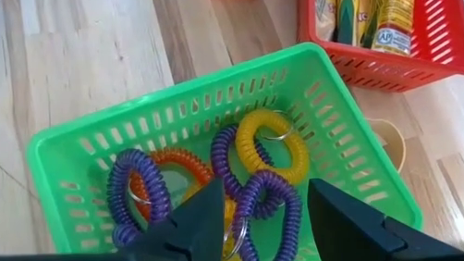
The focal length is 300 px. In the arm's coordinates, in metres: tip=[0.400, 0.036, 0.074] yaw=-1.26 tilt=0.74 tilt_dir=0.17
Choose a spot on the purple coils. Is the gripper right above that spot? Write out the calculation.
Purple coils: at (267, 214)
Spot straight below the gripper: (251, 209)
Offset right in the picture ≈ 0.011 m
Offset up in the picture ≈ -0.001 m
Picture right, in the arm's axes = (cos(yaw), sin(yaw)) = (cos(-1.26), sin(-1.26)) = (0.306, -0.952)
Picture up, in the arm's axes = (-sin(yaw), cos(yaw)) = (0.952, 0.306)
Move = offset right * picture right + offset up * picture up = 0.011 * (0.306, -0.952) + (-0.001) * (0.952, 0.306) = (0.002, -0.011) m
Target = tip + move = (0.400, 0.036) + (0.002, -0.011) = (0.402, 0.025) m
Length of the move = sqrt(0.002^2 + (-0.011)^2) = 0.011 m
Lined up (within 0.02 m)? 0.011 < 0.02, so yes
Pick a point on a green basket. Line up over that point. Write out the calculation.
Green basket: at (67, 142)
Spot straight below the gripper: (251, 209)
Offset right in the picture ≈ -0.087 m
Offset up in the picture ≈ 0.024 m
Picture right, in the arm's axes = (cos(yaw), sin(yaw)) = (cos(-1.26), sin(-1.26)) = (0.306, -0.952)
Picture up, in the arm's axes = (-sin(yaw), cos(yaw)) = (0.952, 0.306)
Move = offset right * picture right + offset up * picture up = -0.087 * (0.306, -0.952) + 0.024 * (0.952, 0.306) = (-0.004, 0.090) m
Target = tip + move = (0.400, 0.036) + (-0.004, 0.090) = (0.396, 0.126) m
Length of the move = sqrt((-0.004)^2 + 0.090^2) = 0.090 m
Lined up before moving (within 0.02 m)? 0.090 >= 0.02, so no
